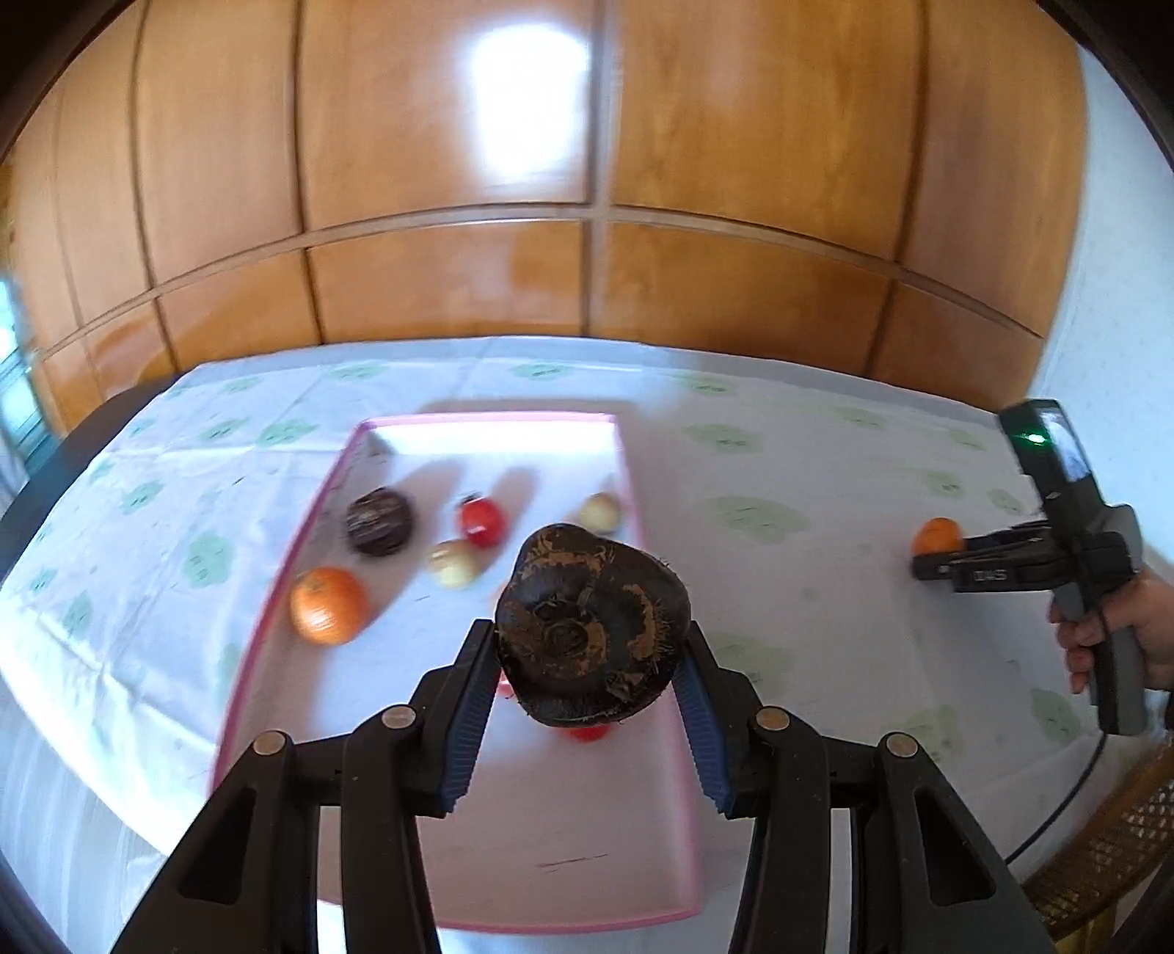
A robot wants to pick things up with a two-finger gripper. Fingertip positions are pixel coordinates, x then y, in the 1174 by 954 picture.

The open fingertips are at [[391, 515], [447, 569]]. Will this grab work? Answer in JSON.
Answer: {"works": false, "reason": "finger_hits_object"}

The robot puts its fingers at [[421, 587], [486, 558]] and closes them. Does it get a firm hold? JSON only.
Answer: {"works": true}

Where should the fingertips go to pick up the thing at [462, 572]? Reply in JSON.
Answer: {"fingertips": [[415, 586], [499, 569]]}

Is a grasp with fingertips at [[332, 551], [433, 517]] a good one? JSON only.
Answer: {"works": true}

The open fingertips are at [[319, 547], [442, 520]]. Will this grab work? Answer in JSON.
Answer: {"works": false, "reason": "blocked"}

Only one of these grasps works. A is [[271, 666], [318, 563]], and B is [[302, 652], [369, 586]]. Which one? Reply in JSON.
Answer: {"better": "B", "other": "slips"}

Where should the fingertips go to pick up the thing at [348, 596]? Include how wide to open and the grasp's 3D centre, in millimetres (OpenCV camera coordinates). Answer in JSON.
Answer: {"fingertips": [[309, 667], [370, 580]], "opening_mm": 60, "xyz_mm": [-124, 56, 201]}

